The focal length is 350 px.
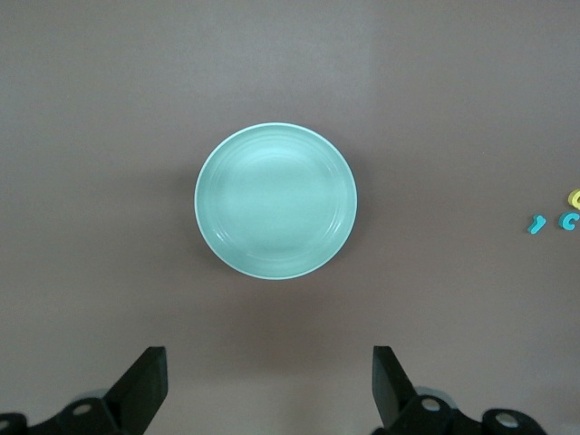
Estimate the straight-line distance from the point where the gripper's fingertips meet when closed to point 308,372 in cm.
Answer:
41.0

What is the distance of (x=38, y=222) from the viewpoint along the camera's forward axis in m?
0.439

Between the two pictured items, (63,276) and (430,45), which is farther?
(63,276)

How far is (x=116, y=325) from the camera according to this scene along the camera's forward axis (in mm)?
489

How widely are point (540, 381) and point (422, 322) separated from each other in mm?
247

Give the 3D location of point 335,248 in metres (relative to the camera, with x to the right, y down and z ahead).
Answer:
(0.055, 0.035, 0.451)

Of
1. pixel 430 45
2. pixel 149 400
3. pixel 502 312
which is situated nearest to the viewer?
pixel 149 400

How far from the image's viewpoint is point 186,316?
0.493 m

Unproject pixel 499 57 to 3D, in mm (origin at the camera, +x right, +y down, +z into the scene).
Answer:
(249, -197, 419)

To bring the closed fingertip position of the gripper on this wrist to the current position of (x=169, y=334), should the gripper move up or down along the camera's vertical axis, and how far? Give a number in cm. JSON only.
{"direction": "down", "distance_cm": 10.0}

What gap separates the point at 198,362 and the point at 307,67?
1.415ft

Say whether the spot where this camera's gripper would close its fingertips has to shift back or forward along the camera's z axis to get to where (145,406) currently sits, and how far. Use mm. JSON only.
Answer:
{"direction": "back", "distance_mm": 36}

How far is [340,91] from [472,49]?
165 mm

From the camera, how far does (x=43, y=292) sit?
1.533 feet

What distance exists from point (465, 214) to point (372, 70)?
0.229 m

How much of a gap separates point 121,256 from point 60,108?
0.630 feet

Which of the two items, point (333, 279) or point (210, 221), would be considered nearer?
point (210, 221)

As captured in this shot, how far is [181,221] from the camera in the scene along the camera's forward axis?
452mm

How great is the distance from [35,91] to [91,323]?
0.303 metres

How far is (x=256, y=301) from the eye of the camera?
49.3 centimetres

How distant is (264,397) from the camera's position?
0.543 metres

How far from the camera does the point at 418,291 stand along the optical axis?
50.6 cm

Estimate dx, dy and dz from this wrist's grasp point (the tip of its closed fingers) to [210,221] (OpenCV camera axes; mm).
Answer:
(-92, -62, 275)

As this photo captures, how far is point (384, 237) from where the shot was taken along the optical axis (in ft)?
1.569

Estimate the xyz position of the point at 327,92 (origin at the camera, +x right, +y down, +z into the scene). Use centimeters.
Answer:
(4.1, -15.3, 41.8)

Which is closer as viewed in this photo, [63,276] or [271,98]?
[271,98]

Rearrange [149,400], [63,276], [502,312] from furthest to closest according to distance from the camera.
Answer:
[502,312] → [63,276] → [149,400]
